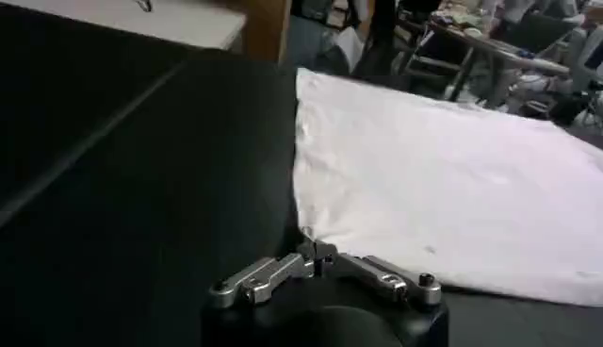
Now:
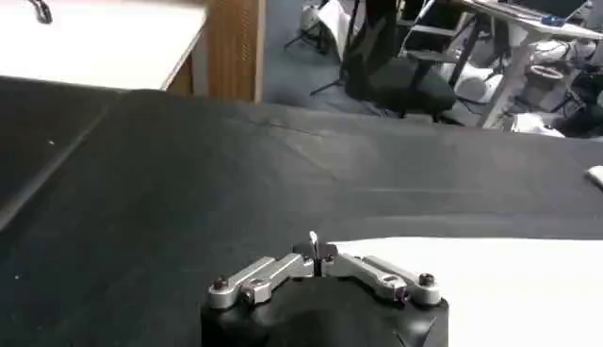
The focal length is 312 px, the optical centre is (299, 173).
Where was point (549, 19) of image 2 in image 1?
[523, 52]
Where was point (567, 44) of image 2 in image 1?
[548, 79]
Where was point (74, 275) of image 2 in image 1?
[196, 100]
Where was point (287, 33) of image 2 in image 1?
[306, 54]
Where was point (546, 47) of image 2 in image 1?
[529, 79]
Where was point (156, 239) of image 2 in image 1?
[229, 97]
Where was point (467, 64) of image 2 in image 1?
[467, 93]
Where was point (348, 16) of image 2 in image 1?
[362, 44]
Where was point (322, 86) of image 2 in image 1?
hidden
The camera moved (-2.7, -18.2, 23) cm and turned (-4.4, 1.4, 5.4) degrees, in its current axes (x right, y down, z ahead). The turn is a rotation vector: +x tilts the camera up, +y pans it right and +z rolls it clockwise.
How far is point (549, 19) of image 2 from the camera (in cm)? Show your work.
Match in image 1: (523, 52)
Lens distortion: small
Without the rotation = (523, 52) rotated by (4.4, -1.4, -5.4) degrees = (506, 5)
Disparity in x = 506 − 549 = -43 px
Pixels from centre = 506 − 299 = 207 px
Depth = (focal length × move right − pixels from centre × move ahead) ÷ disparity = (312 × (-2.7) − 207 × 23) ÷ (-43) = (-842.4 − 4761) ÷ (-43) = -5603.4 ÷ (-43) = 130.3 cm
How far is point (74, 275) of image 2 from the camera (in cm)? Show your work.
Match in image 1: (196, 100)
Lens distortion: small
Without the rotation = (196, 100) rotated by (4.4, -1.4, -5.4) degrees = (178, 84)
Disparity in y = 84 − 275 = -191 px
Pixels from centre = 84 − 173 = -89 px
Depth = (focal length × move down − pixels from centre × move ahead) ÷ disparity = (312 × (-18.2) − (-89) × 23) ÷ (-191) = (-5678.4 − (-2047)) ÷ (-191) = -3631.4 ÷ (-191) = 19.0 cm
